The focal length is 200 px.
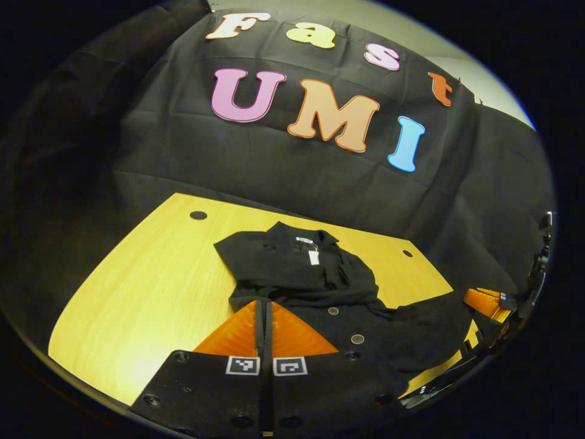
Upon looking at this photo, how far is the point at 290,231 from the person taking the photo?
54.7 cm

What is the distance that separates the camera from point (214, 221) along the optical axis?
1.692 feet

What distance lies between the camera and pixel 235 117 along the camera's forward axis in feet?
2.09

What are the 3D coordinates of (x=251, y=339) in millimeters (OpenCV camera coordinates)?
(-20, 74, 85)

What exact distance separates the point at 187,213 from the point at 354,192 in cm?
68.1

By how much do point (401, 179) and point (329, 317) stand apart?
76.5cm

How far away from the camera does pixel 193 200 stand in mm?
595

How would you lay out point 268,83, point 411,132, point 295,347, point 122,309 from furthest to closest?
point 411,132, point 268,83, point 122,309, point 295,347

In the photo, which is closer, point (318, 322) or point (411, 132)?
point (318, 322)

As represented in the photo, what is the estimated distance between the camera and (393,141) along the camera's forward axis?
28.00 inches

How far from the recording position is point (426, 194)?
776 mm

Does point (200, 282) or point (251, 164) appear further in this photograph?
point (251, 164)

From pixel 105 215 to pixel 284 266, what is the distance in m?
0.89

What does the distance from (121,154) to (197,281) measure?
855 millimetres

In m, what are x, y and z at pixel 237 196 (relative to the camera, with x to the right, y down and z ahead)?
(-0.234, -0.115, 0.799)

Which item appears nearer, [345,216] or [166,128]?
[166,128]

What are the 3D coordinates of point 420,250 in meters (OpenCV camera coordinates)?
(0.686, 0.178, 0.856)

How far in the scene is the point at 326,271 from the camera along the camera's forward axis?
14.17 inches

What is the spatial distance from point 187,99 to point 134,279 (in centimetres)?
78.2

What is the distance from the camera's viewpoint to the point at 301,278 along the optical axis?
1.072 feet

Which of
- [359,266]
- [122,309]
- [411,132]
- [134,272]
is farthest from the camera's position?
[411,132]

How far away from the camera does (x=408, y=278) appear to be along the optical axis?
540mm

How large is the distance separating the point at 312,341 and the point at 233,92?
2.789 feet
